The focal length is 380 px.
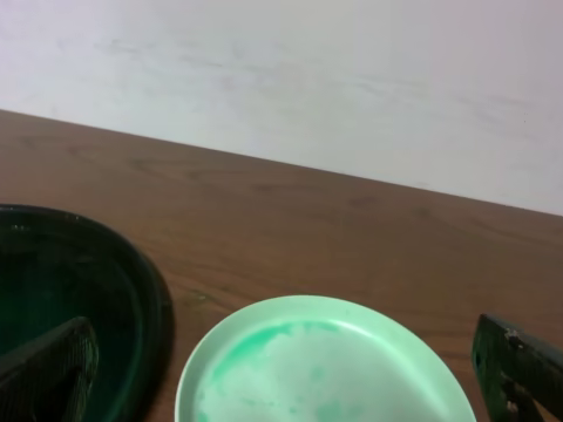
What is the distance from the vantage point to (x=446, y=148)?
563 mm

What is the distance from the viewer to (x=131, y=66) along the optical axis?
60.7cm

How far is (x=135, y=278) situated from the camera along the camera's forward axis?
34.3 cm

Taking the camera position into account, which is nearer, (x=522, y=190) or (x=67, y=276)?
(x=67, y=276)

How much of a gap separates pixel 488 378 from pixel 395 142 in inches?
20.48

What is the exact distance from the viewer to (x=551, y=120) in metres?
0.516

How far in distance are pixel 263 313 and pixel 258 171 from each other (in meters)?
0.316

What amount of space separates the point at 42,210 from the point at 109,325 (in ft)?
0.581

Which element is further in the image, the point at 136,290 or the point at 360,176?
the point at 360,176

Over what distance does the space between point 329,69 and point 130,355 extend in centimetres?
44.8

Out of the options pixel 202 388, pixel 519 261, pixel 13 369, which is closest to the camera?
pixel 13 369

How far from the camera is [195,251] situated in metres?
0.403

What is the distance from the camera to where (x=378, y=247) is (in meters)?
0.445

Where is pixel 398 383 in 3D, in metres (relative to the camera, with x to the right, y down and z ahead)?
(0.086, 0.128, 0.282)

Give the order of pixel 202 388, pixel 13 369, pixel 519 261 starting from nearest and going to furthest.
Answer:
pixel 13 369, pixel 202 388, pixel 519 261

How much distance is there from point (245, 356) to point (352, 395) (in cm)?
8.2

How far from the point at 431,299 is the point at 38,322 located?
0.349m

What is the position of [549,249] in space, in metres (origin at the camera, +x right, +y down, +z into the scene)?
(0.342, 0.049, 0.486)

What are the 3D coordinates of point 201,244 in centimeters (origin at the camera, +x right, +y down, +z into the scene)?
(-8.8, 3.6, 41.4)

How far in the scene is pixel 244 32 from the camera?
0.547 m

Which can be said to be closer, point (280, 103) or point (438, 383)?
point (438, 383)

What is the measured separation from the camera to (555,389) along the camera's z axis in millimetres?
70

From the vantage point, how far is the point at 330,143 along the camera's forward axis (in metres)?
0.597
